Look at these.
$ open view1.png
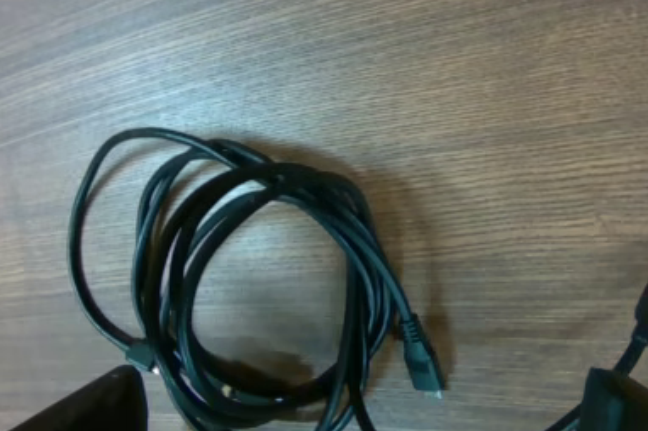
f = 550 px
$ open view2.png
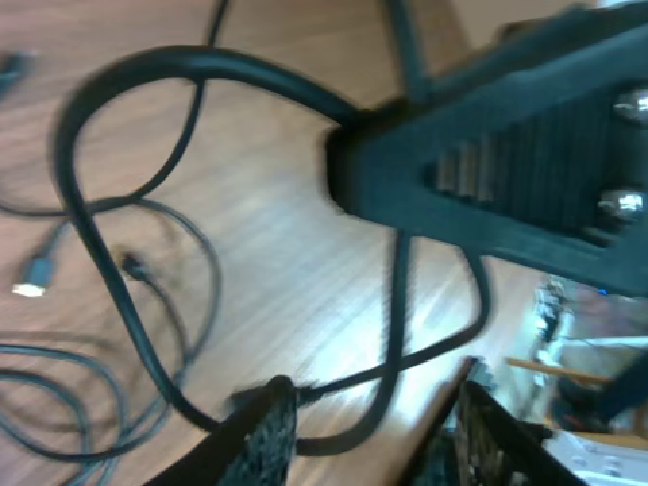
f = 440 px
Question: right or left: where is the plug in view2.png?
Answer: left

